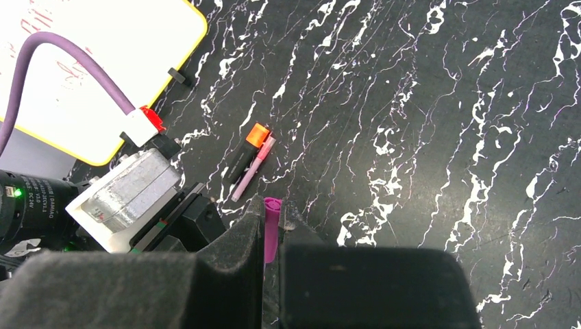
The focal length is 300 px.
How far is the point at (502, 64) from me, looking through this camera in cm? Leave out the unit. 38.9
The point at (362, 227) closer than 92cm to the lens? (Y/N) Y.
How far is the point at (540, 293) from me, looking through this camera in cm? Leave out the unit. 33.7
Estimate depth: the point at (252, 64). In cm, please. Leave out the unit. 51.8
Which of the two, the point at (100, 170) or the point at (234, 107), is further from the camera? point at (100, 170)
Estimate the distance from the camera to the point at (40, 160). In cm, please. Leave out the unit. 61.2
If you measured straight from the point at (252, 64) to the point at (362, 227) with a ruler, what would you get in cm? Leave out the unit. 32.9
